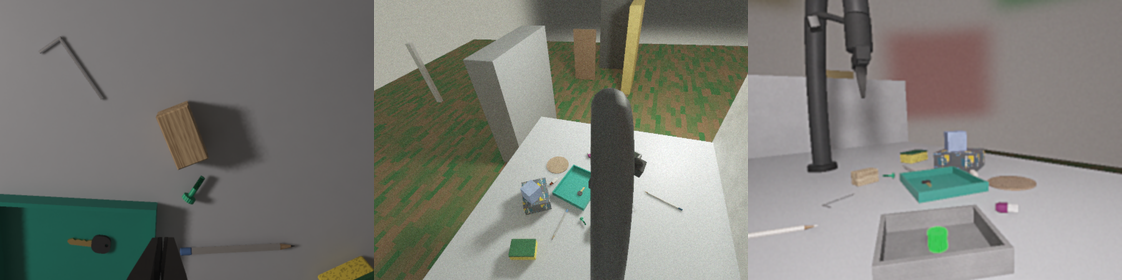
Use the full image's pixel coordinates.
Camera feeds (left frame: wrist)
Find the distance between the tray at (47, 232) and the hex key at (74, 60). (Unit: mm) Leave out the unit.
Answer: 188
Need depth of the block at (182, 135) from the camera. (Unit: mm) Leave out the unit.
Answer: 326
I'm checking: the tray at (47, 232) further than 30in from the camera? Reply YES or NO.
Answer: NO
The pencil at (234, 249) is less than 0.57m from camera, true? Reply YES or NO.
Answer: YES
